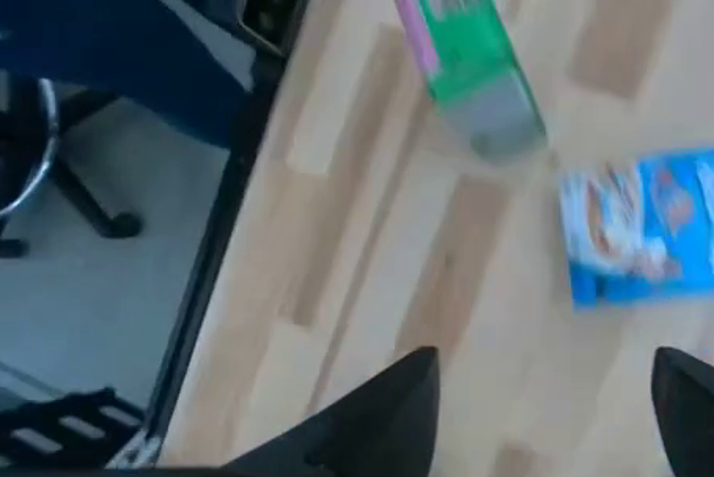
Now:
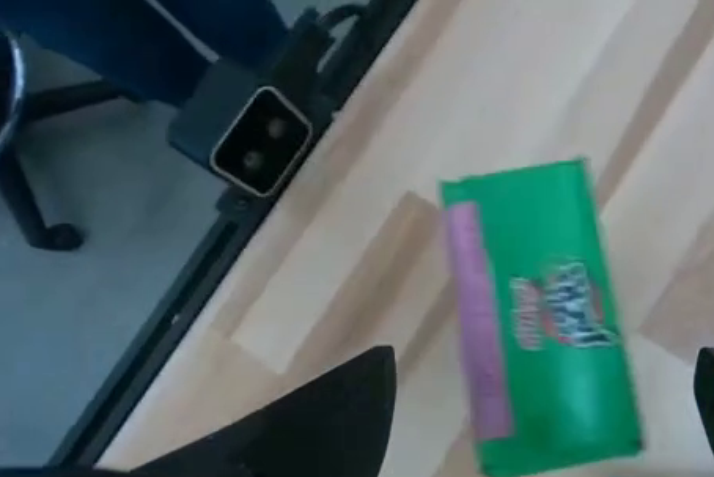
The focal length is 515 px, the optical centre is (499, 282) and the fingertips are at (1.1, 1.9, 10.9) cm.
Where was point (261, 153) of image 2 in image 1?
[270, 14]
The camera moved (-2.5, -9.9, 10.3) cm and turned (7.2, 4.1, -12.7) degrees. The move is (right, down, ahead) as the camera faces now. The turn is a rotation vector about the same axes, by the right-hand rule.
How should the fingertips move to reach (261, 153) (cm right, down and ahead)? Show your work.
Same point in image 1: (270, 14)
Lens distortion: small
Corrected for the turn = (270, 14) rotated by (-7.2, -4.1, 12.7) degrees = (297, 39)
Disparity in y = 39 - 153 = -114 px
Pixels from centre = 39 - 282 = -243 px
Depth = (focal length * move down - pixels from centre * move ahead) / disparity = (515 * (-9.9) - (-243) * 10.3) / (-114) = (-5098.5 - (-2502.9)) / (-114) = -2595.6 / (-114) = 22.8 cm
Right of the camera = (x - centre x) * depth / focal length = (261 - 499) * 22.8 / 515 = -10.5 cm
Down from the camera = (y - centre y) * depth / focal length = (153 - 282) * 22.8 / 515 = -5.7 cm
Offset = (right, down, depth) - fingertips = (-10.5, -5.7, 22.8) - (1.1, 1.9, 10.9) = (-11.6, -7.6, 11.9) cm
Would the fingertips close on that exact spot? no
